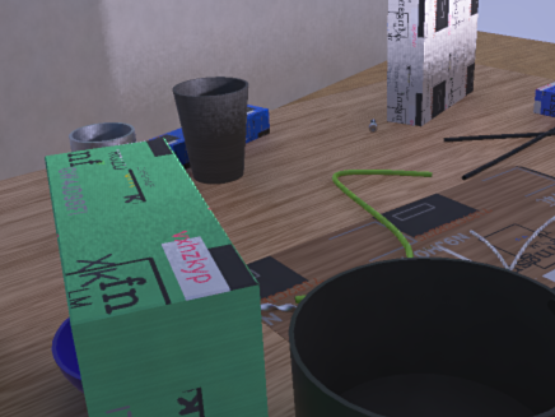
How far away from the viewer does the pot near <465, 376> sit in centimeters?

51.2 cm.

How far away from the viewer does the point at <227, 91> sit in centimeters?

90.0 cm.

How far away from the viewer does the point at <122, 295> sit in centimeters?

23.4 cm.

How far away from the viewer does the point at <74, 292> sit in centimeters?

23.7 cm.

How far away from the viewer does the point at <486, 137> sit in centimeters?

96.9 cm.

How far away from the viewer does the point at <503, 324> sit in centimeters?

48.0 cm.

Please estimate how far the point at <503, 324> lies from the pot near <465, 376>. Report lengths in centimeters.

5.5 cm.

